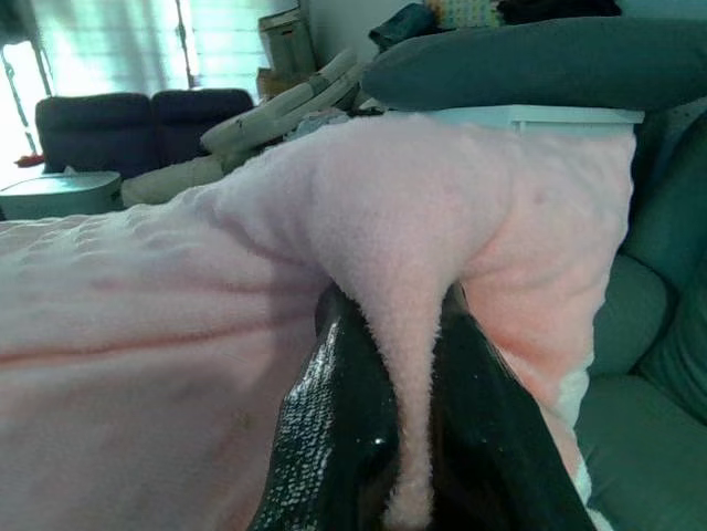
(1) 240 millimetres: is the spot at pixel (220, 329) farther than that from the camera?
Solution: nope
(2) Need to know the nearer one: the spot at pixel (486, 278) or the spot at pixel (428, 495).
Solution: It's the spot at pixel (428, 495).
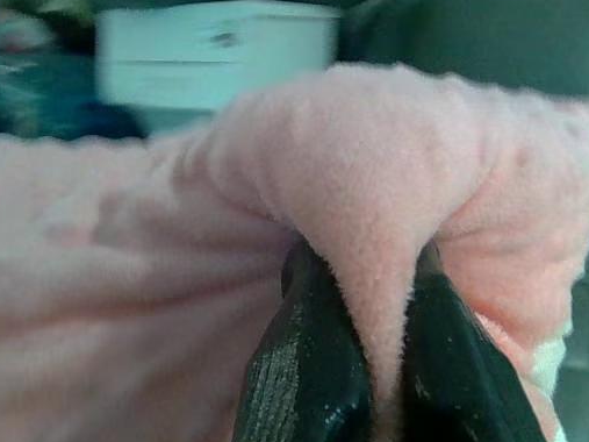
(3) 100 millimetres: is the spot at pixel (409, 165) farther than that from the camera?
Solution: nope
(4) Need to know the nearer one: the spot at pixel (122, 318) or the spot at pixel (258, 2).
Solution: It's the spot at pixel (122, 318).
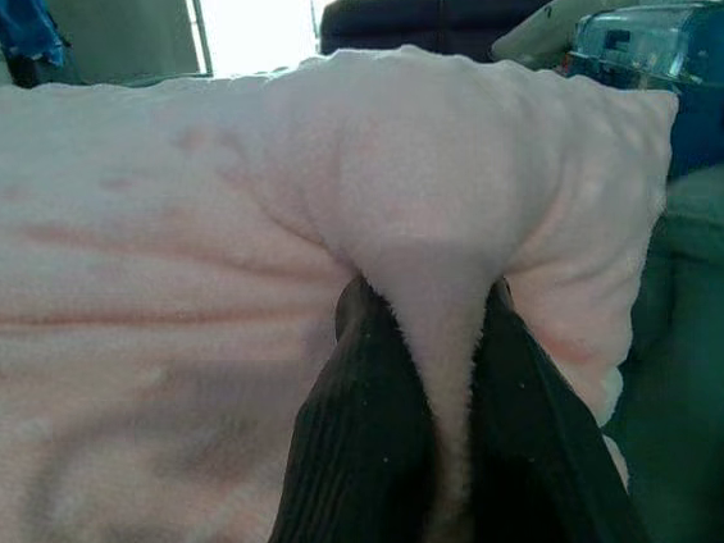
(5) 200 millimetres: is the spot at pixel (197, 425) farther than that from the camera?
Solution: nope
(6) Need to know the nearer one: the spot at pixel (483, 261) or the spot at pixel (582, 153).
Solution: It's the spot at pixel (483, 261).
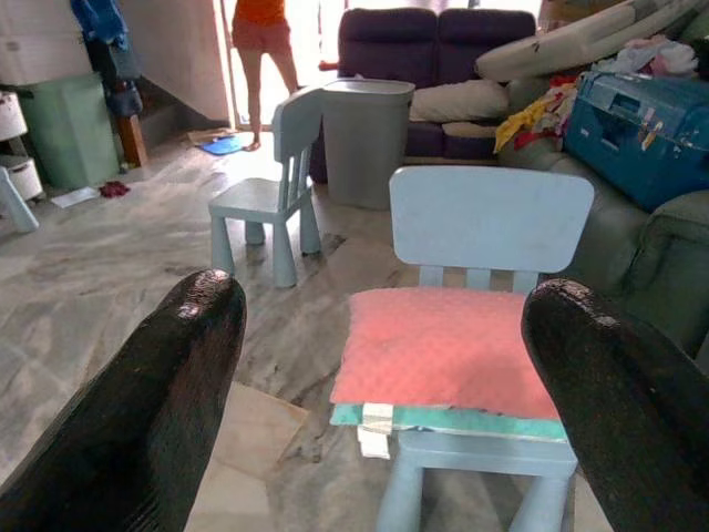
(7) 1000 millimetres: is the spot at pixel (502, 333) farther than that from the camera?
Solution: nope
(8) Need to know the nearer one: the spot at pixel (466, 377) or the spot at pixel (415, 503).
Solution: It's the spot at pixel (466, 377).
